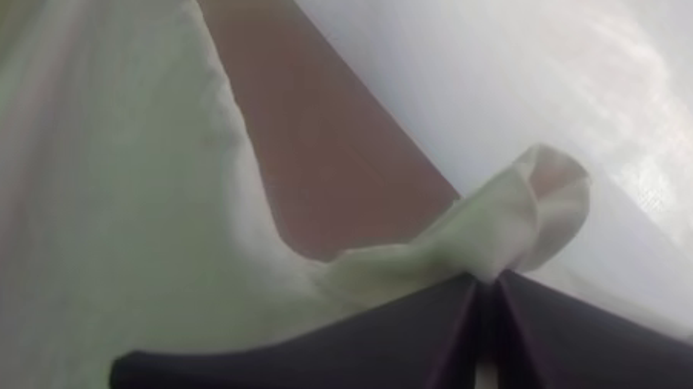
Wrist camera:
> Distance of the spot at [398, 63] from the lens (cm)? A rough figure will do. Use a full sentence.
The camera is separated from the spot at [398, 63] by 75 centimetres.
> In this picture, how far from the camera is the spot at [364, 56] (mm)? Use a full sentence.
Measured from the camera, the spot at [364, 56] is 831 millimetres away.
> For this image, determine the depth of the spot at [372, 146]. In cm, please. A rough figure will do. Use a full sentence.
The z-distance from the camera to the spot at [372, 146] is 40 centimetres.
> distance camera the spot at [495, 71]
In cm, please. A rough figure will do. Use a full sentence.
The spot at [495, 71] sits 57 centimetres from the camera.
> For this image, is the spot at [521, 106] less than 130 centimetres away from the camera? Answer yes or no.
Yes
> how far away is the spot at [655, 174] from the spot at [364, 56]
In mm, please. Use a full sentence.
Measured point to point, the spot at [364, 56] and the spot at [655, 174] are 520 millimetres apart.
